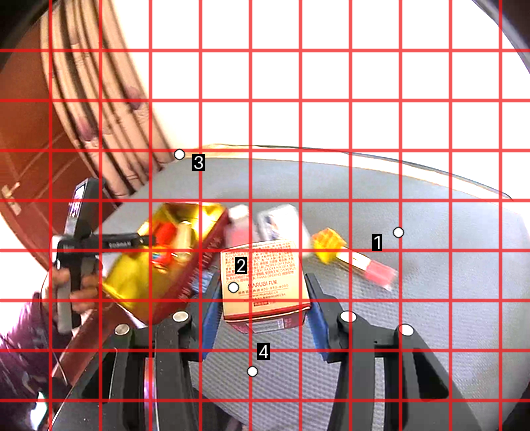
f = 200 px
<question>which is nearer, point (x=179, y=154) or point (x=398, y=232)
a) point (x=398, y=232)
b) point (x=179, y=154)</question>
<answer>a</answer>
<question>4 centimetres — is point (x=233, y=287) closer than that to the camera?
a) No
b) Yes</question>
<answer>a</answer>
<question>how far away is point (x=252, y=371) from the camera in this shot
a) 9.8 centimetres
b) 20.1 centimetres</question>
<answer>b</answer>
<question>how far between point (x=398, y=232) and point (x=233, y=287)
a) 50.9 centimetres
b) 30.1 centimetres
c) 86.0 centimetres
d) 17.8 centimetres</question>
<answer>b</answer>
